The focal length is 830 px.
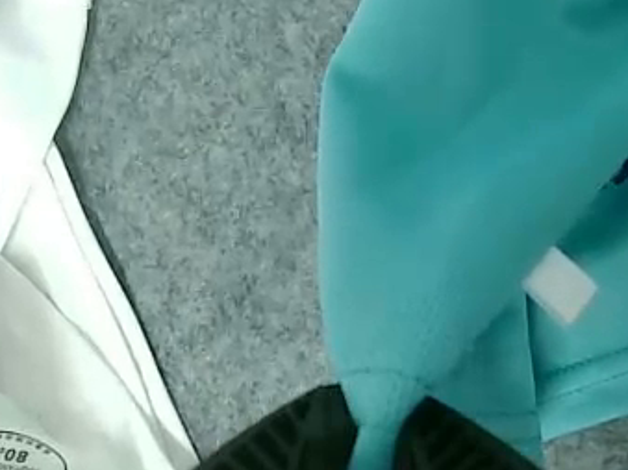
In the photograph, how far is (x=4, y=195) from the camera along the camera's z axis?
25.8 centimetres

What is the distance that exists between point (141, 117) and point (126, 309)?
0.057 m

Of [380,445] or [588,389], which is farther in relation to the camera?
[588,389]

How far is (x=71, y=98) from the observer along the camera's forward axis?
0.859ft

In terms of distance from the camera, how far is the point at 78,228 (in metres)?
0.257

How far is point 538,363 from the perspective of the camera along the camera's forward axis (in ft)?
0.669

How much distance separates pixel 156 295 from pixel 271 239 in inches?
1.56

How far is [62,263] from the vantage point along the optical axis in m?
0.259

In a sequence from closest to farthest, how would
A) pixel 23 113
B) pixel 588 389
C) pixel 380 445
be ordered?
pixel 380 445
pixel 588 389
pixel 23 113

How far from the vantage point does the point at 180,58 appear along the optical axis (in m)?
0.252

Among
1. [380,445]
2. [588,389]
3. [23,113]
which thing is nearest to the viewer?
[380,445]

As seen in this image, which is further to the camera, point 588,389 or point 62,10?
point 62,10

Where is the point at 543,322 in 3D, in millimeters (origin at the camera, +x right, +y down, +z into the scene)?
(57, 22, 202)

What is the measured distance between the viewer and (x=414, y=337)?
0.131m

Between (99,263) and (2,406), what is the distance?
48 millimetres

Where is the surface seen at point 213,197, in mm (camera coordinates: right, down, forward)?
(-29, -11, 251)

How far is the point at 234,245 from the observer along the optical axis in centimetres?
25.0

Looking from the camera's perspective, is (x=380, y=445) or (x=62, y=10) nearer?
(x=380, y=445)

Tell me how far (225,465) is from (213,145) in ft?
0.500

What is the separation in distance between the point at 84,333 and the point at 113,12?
0.313ft

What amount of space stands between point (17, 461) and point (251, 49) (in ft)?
0.429

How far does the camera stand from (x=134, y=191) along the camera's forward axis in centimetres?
25.8

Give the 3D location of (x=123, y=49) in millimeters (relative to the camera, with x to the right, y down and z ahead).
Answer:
(-55, -55, 257)
